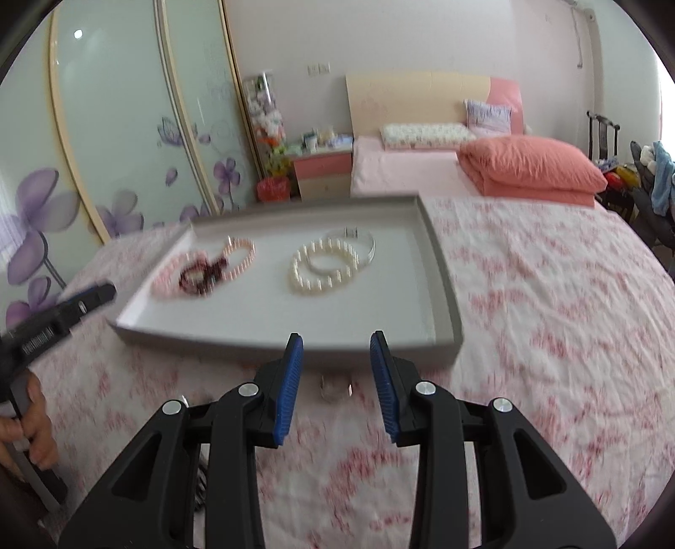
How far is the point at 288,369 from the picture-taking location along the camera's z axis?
88mm

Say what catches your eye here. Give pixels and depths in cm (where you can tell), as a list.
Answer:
- silver bangle [359, 243]
- grey tray [438, 270]: 20.5 cm
- small silver ring [335, 386]
- white pearl bracelet [320, 270]

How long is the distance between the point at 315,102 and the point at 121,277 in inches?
80.55

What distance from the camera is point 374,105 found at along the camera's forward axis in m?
1.710

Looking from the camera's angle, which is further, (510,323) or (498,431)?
(510,323)

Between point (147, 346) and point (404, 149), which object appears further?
point (404, 149)

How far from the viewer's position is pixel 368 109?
1.734 m

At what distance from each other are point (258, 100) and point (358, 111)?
0.789 metres

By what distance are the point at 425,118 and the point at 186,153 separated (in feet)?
5.730

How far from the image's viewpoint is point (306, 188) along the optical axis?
195.8 cm

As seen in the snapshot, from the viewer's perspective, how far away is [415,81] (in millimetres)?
1539

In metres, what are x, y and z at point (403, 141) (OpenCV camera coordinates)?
(0.433, -0.862, 1.496)

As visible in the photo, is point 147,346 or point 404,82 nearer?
point 147,346

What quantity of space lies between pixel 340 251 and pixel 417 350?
0.500 feet

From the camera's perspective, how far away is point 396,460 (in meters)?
0.119

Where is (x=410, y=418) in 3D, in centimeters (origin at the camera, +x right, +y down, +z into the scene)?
(2.2, 4.3, 6.7)

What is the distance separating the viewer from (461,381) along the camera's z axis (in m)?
0.149

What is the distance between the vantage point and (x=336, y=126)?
192.0 cm
